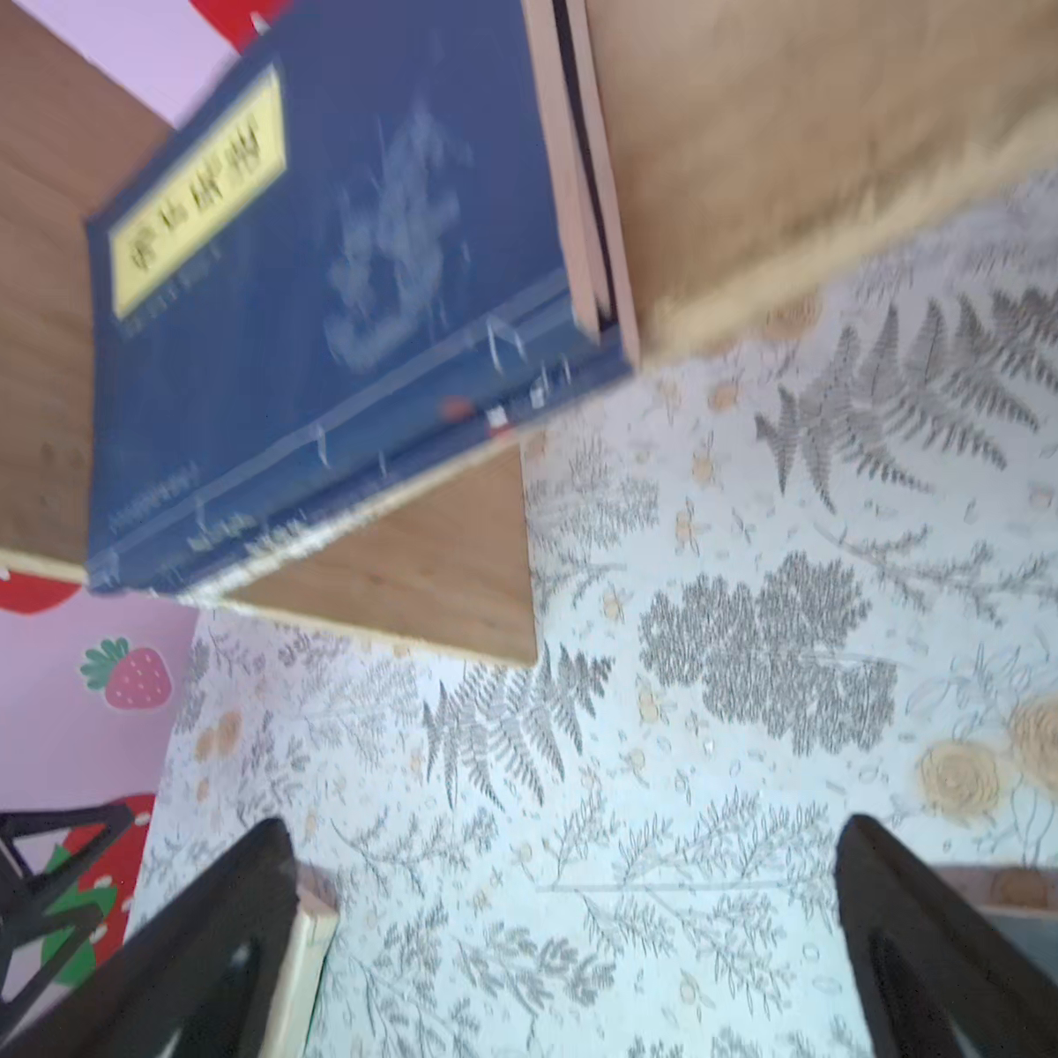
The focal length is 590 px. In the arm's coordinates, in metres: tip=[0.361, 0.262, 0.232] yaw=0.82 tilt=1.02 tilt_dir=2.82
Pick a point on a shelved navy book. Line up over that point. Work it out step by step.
Shelved navy book: pixel (338, 324)
Where the gripper would land: (850, 830)
Gap right in the image ≈ -0.049 m
Gap up in the image ≈ 0.104 m
Image right, in the arm's axes = (cos(yaw), sin(yaw)) = (cos(0.82), sin(0.82)) = (0.682, 0.731)
Image up, in the arm's axes = (-sin(yaw), cos(yaw)) = (-0.731, 0.682)
Move = gap right × image right + gap up × image up = -0.049 × (0.682, 0.731) + 0.104 × (-0.731, 0.682) = (-0.109, 0.035) m
Goal = tip + move = (0.361, 0.262) + (-0.109, 0.035) = (0.252, 0.297) m
Length of the move = √((-0.109)² + 0.035²) = 0.114 m
Lined up already (within 0.02 m)? 0.114 ≥ 0.02, so no
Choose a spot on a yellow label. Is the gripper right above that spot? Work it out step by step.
Yellow label: pixel (237, 160)
Where the gripper would land: (850, 830)
Gap right in the image ≈ -0.088 m
Gap up in the image ≈ 0.166 m
Image right, in the arm's axes = (cos(yaw), sin(yaw)) = (cos(0.82), sin(0.82)) = (0.682, 0.731)
Image up, in the arm's axes = (-sin(yaw), cos(yaw)) = (-0.731, 0.682)
Move = gap right × image right + gap up × image up = -0.088 × (0.682, 0.731) + 0.166 × (-0.731, 0.682) = (-0.181, 0.049) m
Goal = tip + move = (0.361, 0.262) + (-0.181, 0.049) = (0.180, 0.311) m
Length of the move = √((-0.181)² + 0.049²) = 0.188 m
Lined up (within 0.02 m)? 0.188 ≥ 0.02, so no
